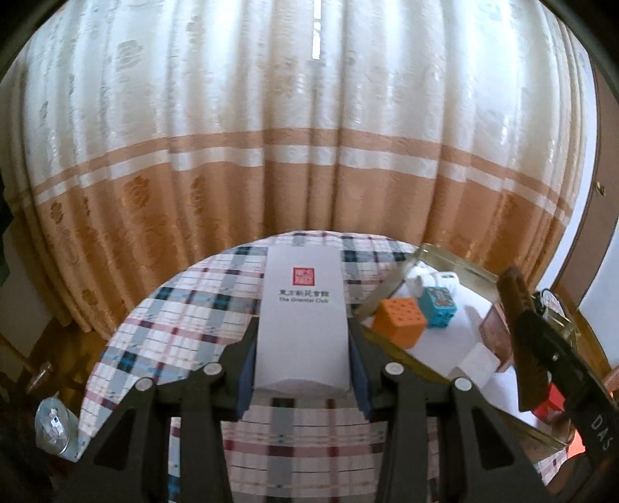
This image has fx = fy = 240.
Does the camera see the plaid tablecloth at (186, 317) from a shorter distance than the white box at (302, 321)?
No.
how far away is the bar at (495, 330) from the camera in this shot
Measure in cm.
19.5 centimeters.
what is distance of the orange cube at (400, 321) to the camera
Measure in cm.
19.8 centimeters.
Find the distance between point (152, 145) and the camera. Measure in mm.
411 millimeters.
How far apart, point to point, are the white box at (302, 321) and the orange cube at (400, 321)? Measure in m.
0.133 meters.
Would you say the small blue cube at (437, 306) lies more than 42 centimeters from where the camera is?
No.
